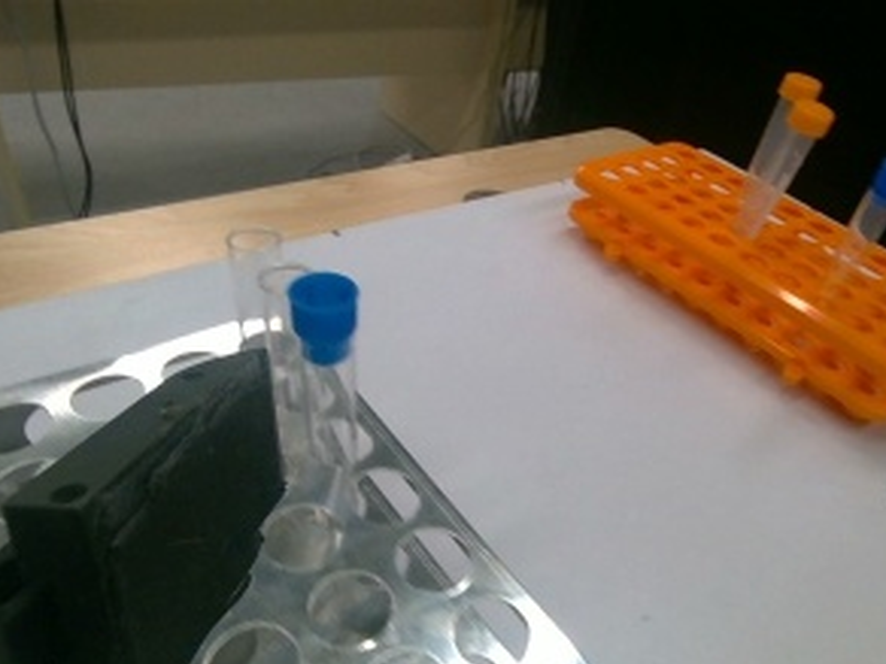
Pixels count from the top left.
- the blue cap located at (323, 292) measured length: 2.2 centimetres
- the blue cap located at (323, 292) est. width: 1.5 centimetres
